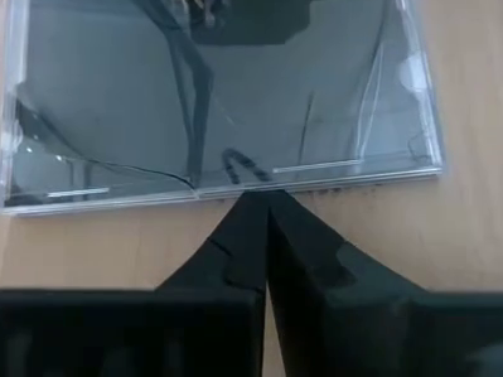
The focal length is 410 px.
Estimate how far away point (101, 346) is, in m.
0.035
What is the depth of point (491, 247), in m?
0.086
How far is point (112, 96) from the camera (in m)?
0.120
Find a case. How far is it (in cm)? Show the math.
Pixel: (213, 62)
Edges: (6, 69), (426, 69)
Apparent span = 426 − 6 = 420 px
Actual span ≈ 12.4 cm
Depth = focal length × actual span ÷ apparent span = 410 × 12.4 ÷ 420 = 12.1 cm
